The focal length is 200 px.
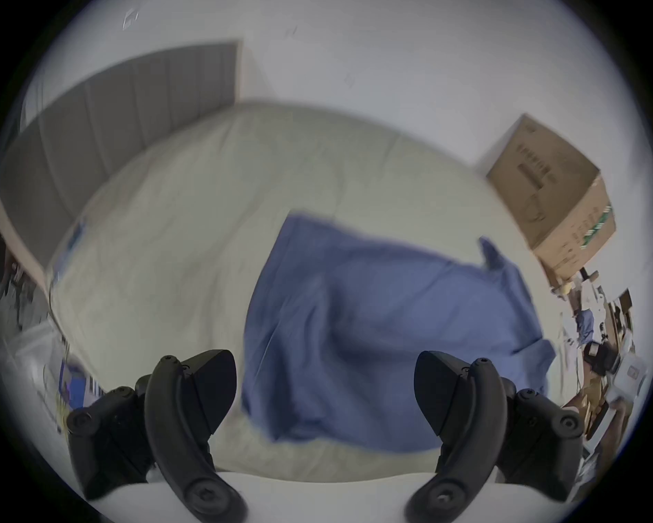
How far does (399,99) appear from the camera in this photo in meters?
0.696

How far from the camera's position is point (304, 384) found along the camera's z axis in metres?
0.178

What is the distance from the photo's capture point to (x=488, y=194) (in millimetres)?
644

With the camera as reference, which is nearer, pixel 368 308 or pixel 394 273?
pixel 368 308

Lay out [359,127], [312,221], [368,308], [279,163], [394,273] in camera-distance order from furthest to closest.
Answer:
[359,127]
[279,163]
[312,221]
[394,273]
[368,308]

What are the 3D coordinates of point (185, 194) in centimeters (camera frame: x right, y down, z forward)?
(-26.8, -12.7, 29.6)

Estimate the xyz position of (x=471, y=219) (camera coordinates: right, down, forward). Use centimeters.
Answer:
(40.9, -11.8, 44.6)

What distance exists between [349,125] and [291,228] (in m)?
0.609

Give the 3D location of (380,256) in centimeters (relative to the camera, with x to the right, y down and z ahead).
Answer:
(8.3, -0.8, 29.4)

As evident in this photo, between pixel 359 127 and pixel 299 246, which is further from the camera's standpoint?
pixel 359 127

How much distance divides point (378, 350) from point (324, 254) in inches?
5.82

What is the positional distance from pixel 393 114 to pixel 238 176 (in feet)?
2.861

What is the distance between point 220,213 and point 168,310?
0.172m

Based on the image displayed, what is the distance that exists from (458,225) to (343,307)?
1.227 ft

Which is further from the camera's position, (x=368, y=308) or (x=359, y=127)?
(x=359, y=127)

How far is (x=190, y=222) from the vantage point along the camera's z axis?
10.46 inches

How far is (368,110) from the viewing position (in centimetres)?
77.8

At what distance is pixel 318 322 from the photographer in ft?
0.705

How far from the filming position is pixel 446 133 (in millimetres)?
756

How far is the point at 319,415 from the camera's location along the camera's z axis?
0.160m

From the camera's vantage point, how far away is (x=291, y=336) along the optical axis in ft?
0.665

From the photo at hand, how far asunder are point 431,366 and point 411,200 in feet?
1.343

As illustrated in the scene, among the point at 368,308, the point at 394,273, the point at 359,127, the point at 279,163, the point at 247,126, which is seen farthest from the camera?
the point at 359,127
